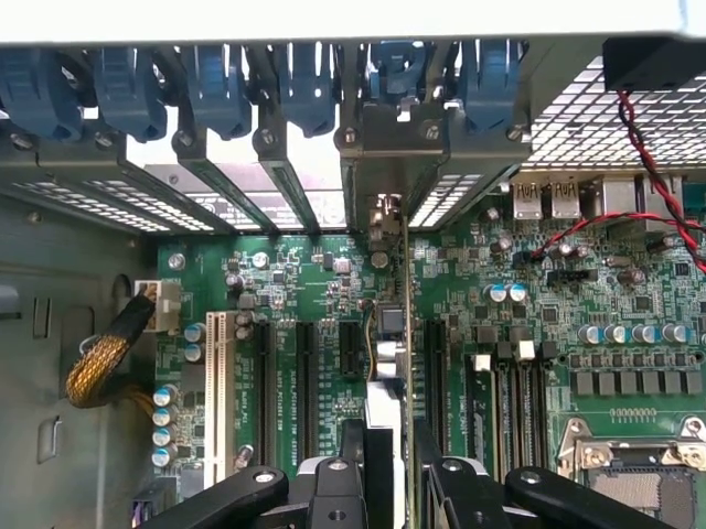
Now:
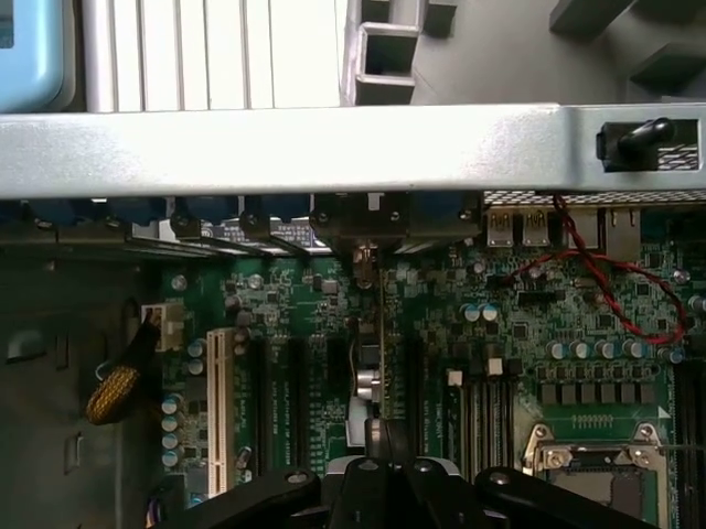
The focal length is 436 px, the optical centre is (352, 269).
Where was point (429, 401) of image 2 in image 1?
[452, 393]
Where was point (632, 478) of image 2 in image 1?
[682, 480]
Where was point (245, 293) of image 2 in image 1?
[249, 273]
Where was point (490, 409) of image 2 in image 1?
[520, 401]
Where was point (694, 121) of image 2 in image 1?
out of view
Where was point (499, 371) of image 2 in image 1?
[531, 355]
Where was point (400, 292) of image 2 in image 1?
[419, 272]
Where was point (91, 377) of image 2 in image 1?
[74, 353]
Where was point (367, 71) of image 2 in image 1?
hidden
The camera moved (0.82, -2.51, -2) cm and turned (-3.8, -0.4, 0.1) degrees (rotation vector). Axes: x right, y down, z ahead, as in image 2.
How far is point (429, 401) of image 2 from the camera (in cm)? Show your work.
Match in image 1: (452, 393)
Lens distortion: small
With the camera's turn undone = (452, 393) rotated by (3.8, 0.4, -0.1) degrees = (454, 362)
Parallax in y = 362 − 401 = -39 px
Pixels from centre = 362 − 269 = 93 px
Depth = (focal length × move down − pixels from centre × move ahead) / parallax = (436 × (-2.51) − 93 × (-2)) / (-39) = (-1094.36 − (-186)) / (-39) = -908.36 / (-39) = 23.3 cm
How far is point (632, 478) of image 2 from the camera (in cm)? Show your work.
Match in image 1: (682, 480)
Lens distortion: small
With the camera's turn undone = (682, 480) rotated by (3.8, 0.4, -0.1) degrees = (677, 446)
Parallax in x = 677 − 632 = 45 px
Pixels from centre = 677 − 352 = 325 px
Depth = (focal length × move right − pixels from centre × move ahead) / parallax = (436 × 0.82 − 325 × (-2)) / 45 = (357.52 − (-650)) / 45 = 1007.52 / 45 = 22.4 cm
